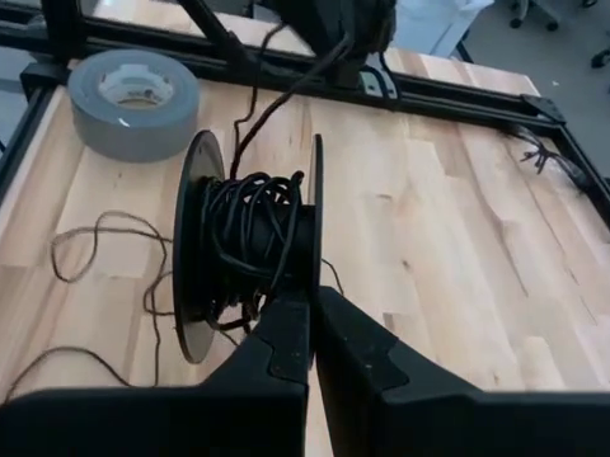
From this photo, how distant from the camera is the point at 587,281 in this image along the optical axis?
50.4 centimetres

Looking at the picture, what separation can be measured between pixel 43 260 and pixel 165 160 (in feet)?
0.536

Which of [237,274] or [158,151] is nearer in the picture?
[237,274]

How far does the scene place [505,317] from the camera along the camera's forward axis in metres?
0.437

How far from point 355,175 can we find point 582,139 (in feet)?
7.841

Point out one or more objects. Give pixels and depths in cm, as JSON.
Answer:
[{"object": "small black spool", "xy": [244, 248], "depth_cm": 11.8}]

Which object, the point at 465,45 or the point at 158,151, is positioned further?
the point at 465,45

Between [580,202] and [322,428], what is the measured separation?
49.9 cm

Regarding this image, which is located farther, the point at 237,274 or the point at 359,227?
the point at 359,227

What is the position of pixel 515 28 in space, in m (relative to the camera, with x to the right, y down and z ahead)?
(1.503, -1.439, 3.060)

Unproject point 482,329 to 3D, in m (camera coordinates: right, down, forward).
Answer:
(0.175, 0.100, 0.420)

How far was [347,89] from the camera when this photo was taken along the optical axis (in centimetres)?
58.7

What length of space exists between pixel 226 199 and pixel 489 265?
1.389 feet

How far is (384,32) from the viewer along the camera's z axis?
526 mm

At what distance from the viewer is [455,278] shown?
45.1 centimetres

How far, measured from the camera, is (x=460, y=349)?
0.399 metres

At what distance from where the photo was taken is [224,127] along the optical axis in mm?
498

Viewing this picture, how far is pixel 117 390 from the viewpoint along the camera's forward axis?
3.4 centimetres
